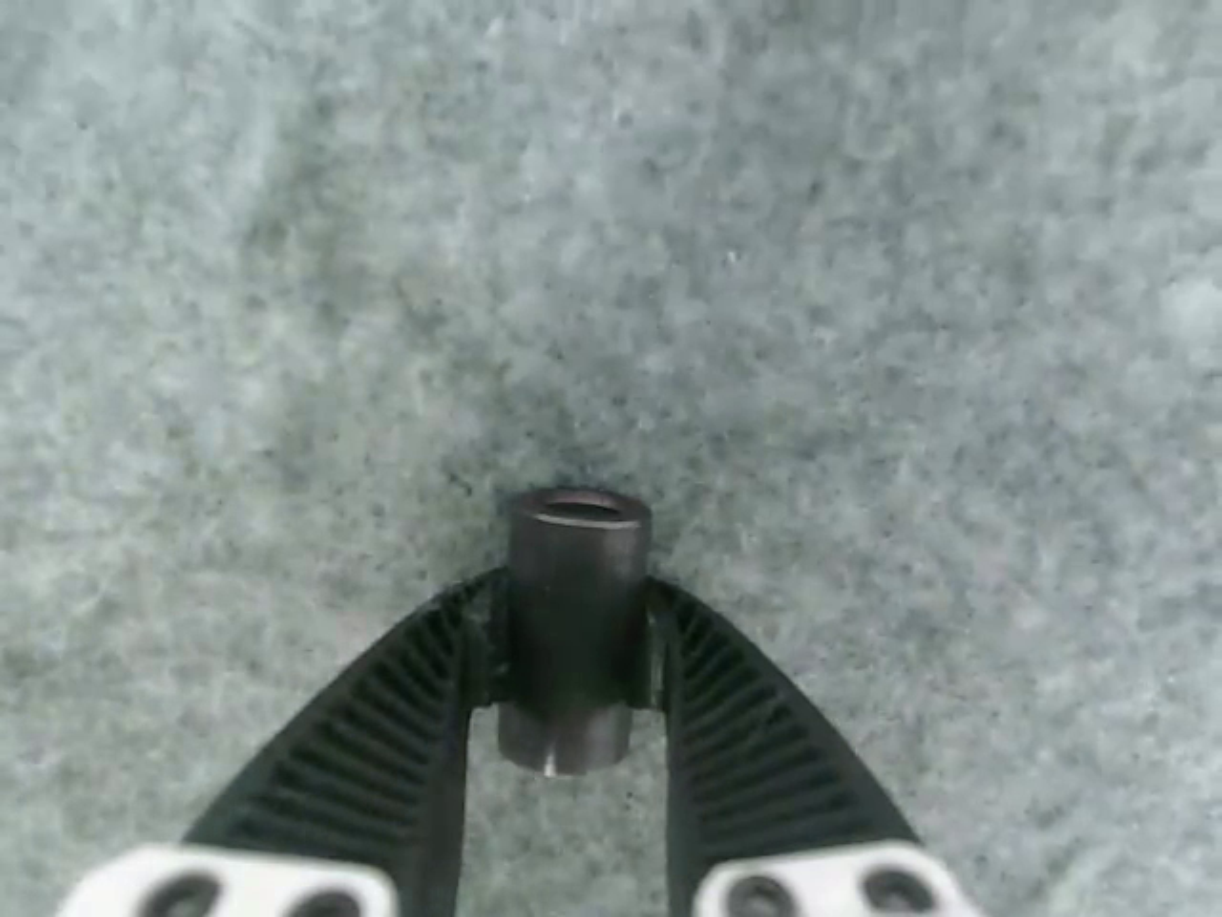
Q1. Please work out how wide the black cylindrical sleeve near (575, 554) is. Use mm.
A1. Somewhere near 18 mm.

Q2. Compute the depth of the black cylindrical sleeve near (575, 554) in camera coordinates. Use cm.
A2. 10.6 cm or so.

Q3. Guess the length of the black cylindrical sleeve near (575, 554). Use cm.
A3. I'd say 3.7 cm.

